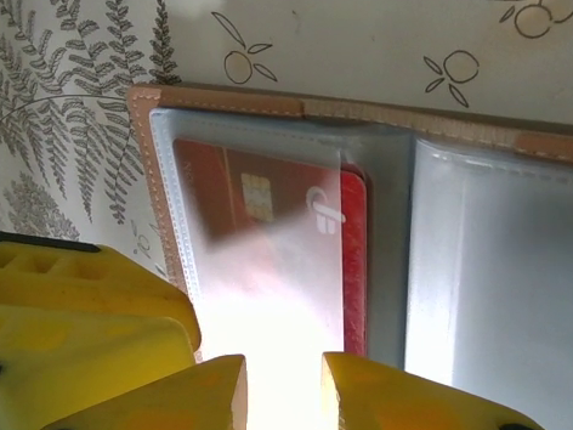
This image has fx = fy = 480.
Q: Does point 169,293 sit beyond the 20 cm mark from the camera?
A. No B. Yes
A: A
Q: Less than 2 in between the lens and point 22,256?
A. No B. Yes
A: A
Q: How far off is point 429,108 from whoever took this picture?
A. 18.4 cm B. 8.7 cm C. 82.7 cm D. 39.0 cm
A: B
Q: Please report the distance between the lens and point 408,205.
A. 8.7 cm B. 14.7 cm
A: A
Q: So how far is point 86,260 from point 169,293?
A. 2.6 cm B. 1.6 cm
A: A
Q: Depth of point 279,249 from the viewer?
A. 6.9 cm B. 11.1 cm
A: B
